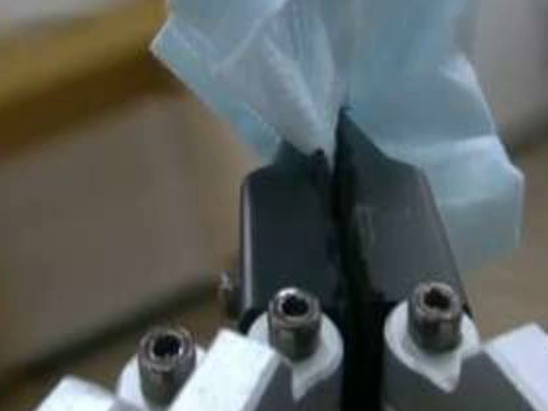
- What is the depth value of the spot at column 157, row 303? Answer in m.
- 2.17 metres
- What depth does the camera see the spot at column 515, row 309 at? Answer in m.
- 1.39 metres
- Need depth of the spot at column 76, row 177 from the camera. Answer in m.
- 2.08 metres
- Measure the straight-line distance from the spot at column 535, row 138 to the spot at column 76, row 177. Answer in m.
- 1.69 metres
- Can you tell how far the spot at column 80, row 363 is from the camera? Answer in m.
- 1.95 metres
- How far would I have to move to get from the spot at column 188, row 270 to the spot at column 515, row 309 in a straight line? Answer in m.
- 1.15 metres
